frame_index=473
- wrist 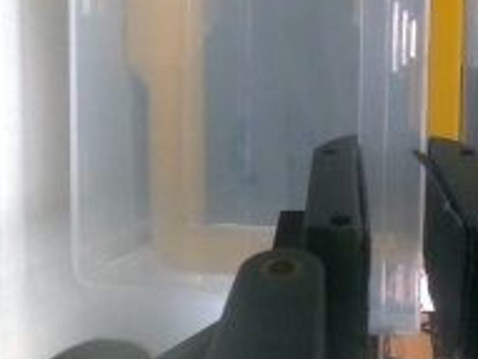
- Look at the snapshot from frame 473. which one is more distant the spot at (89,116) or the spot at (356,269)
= spot at (89,116)
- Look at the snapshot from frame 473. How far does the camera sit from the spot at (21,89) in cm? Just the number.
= 15.6
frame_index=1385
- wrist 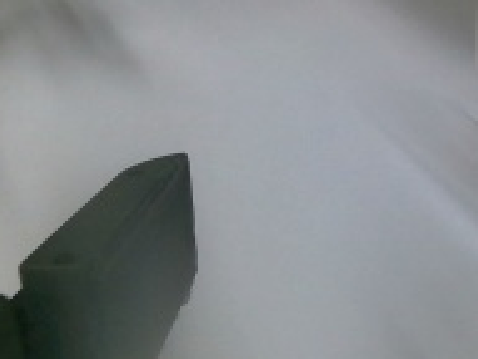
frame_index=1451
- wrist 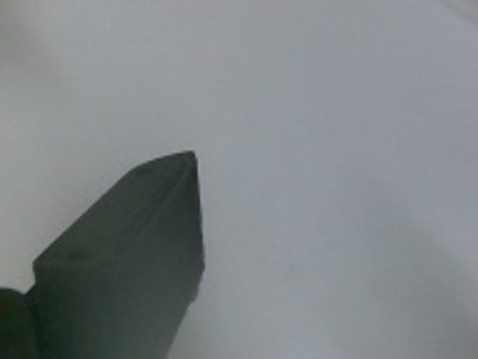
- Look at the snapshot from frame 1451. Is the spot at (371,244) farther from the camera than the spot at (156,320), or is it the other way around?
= spot at (371,244)
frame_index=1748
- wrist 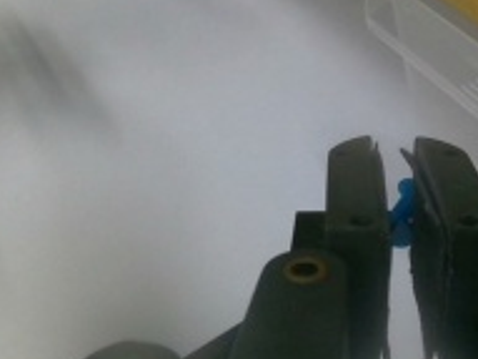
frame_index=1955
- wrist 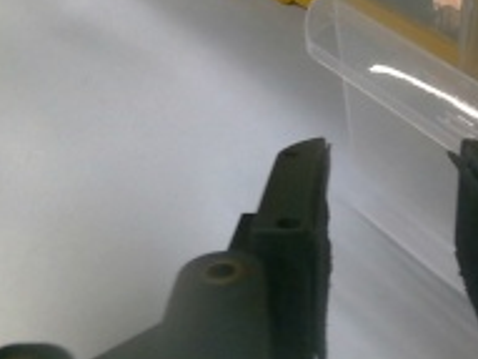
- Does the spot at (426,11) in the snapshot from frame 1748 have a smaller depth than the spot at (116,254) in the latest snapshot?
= yes
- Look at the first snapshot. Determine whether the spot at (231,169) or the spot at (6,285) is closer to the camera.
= spot at (6,285)
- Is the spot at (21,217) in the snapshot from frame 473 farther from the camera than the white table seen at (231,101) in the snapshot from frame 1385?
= no
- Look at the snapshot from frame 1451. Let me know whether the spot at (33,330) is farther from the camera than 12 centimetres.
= no
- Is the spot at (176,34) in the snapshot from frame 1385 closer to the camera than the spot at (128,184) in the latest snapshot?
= no
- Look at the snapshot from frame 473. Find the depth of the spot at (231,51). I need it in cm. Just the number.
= 18.9
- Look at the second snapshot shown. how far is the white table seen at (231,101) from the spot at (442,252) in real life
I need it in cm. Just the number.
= 13.0
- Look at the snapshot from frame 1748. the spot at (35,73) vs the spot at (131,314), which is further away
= spot at (35,73)
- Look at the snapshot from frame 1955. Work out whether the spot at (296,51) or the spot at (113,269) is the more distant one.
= spot at (296,51)
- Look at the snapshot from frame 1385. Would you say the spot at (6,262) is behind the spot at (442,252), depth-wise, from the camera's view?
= yes
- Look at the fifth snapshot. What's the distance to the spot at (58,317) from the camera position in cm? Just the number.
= 22.5
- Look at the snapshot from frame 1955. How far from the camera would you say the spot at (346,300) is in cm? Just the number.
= 20.1
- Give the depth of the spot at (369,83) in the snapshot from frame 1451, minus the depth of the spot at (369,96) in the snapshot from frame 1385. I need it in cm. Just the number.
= -4.6
